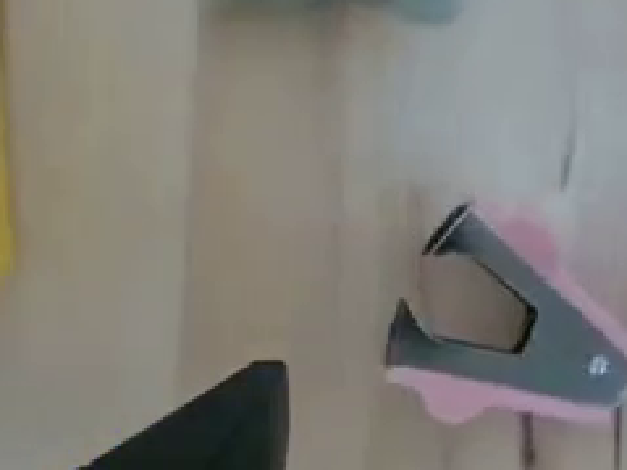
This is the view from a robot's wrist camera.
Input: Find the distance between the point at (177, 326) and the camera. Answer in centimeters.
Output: Around 19.7 cm.
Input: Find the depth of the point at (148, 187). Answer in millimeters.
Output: The point at (148, 187) sits about 199 mm away.
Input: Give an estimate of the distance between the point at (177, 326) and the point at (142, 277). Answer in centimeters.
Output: Estimated: 1.4 cm.
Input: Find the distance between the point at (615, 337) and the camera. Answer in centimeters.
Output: I'd estimate 17.7 cm.
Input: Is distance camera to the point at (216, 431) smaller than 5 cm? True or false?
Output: False
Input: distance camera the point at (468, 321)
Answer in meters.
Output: About 0.190 m.
